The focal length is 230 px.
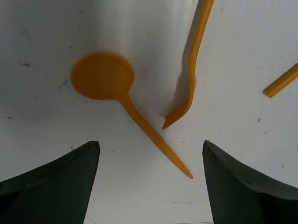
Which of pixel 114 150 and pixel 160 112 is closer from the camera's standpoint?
pixel 160 112

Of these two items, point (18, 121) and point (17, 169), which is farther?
point (17, 169)

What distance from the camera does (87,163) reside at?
0.125 meters

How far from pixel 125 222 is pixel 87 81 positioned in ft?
0.720

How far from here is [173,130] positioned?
20.6cm

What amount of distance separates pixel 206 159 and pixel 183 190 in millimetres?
149

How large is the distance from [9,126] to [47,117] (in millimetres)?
33

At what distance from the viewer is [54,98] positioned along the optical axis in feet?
0.575

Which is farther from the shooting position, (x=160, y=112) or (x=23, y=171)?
(x=23, y=171)

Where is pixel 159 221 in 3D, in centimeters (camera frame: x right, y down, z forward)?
(1.4, 14.9, 30.6)

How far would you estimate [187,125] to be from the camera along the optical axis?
204mm

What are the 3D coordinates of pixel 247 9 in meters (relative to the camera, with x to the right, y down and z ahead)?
(0.064, -0.067, 0.146)

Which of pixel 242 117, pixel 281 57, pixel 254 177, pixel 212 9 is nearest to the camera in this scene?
pixel 254 177

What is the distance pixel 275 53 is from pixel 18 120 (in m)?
0.207

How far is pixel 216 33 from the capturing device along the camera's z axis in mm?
155

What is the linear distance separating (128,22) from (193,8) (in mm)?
42

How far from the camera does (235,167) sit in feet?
0.307

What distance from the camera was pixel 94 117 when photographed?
0.622 feet

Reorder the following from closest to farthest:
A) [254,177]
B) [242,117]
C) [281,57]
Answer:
[254,177] < [281,57] < [242,117]

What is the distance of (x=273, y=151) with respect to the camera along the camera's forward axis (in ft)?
0.784

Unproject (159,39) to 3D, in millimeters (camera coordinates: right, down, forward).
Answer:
(7, -48, 154)

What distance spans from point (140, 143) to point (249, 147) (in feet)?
0.374

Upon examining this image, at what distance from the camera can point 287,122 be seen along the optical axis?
213 mm
